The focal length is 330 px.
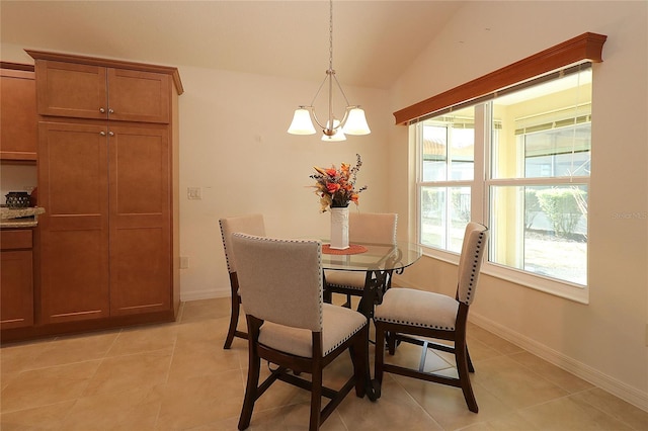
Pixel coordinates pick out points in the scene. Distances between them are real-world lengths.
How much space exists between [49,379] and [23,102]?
2140 millimetres

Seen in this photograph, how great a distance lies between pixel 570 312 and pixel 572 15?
6.10 ft

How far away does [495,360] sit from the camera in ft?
7.35

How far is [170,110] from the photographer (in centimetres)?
275

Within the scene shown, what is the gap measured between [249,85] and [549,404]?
3.61 m

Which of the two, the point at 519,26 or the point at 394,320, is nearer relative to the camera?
the point at 394,320

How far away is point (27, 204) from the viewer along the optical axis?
2719 mm

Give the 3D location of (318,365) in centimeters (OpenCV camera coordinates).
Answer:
(-2, 66, 144)

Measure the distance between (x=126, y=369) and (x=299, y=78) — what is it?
10.3 feet

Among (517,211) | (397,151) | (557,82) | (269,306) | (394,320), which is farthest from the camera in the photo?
(397,151)

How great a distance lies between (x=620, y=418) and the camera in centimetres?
167

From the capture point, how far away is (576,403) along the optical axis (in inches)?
70.6

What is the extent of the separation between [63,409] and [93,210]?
143 cm

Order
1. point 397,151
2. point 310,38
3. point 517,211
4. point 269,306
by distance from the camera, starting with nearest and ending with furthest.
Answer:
1. point 269,306
2. point 517,211
3. point 310,38
4. point 397,151

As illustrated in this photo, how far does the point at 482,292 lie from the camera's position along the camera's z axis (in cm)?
278

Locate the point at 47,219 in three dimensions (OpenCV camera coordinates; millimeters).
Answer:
(-2104, 27, 2508)

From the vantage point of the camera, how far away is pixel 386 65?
11.9 feet

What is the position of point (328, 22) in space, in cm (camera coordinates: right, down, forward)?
(4, -175, 300)

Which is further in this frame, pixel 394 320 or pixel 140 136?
pixel 140 136

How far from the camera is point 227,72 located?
346 centimetres

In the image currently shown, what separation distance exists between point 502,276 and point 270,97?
286 centimetres

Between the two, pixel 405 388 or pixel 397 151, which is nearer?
pixel 405 388

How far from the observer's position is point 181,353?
7.69 ft
